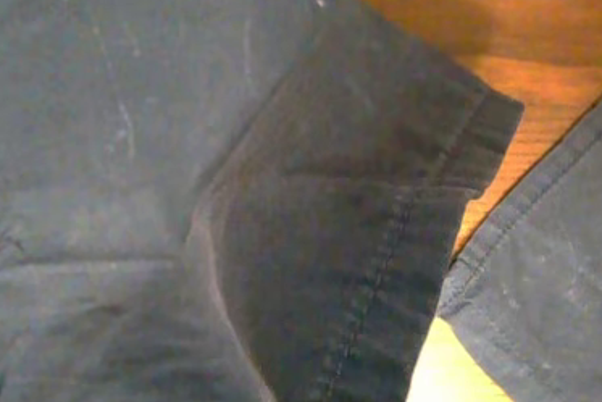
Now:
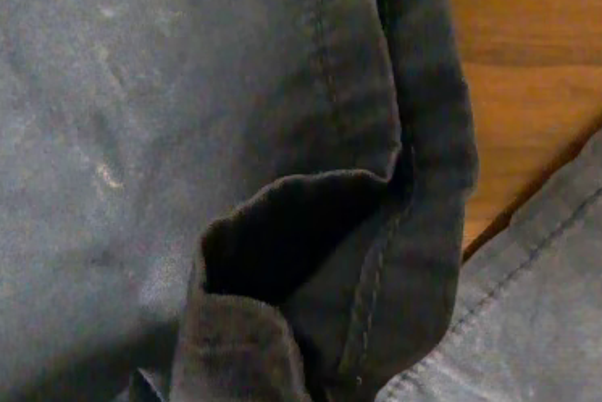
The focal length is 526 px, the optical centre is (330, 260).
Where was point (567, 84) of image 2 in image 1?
[588, 74]
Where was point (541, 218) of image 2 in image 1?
[578, 141]
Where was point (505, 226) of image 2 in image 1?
[560, 146]
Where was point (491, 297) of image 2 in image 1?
[553, 185]
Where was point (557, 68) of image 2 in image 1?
[583, 67]
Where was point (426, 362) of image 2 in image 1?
[516, 223]
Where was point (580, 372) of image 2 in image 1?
out of view
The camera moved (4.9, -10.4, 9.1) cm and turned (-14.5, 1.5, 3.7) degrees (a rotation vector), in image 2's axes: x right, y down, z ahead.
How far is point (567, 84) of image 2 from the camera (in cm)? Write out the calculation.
In image 1: (588, 74)
Lens distortion: small
With the camera's turn undone = (588, 74) rotated by (14.5, -1.5, -3.7) degrees = (587, -110)
Disparity in y = -110 - 84 = -194 px
Pixels from centre = -110 - 260 = -370 px
Depth = (focal length × move down - pixels from centre × move ahead) / disparity = (526 × (-10.4) - (-370) × 9.1) / (-194) = (-5470.4 - (-3367)) / (-194) = -2103.4 / (-194) = 10.8 cm
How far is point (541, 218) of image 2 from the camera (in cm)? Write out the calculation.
In image 1: (578, 141)
Lens distortion: small
With the camera's turn undone = (578, 141) rotated by (14.5, -1.5, -3.7) degrees = (572, -26)
Disparity in y = -26 - 218 = -244 px
Pixels from centre = -26 - 260 = -286 px
Depth = (focal length × move down - pixels from centre × move ahead) / disparity = (526 × (-10.4) - (-286) × 9.1) / (-244) = (-5470.4 - (-2602.6)) / (-244) = -2867.8 / (-244) = 11.8 cm
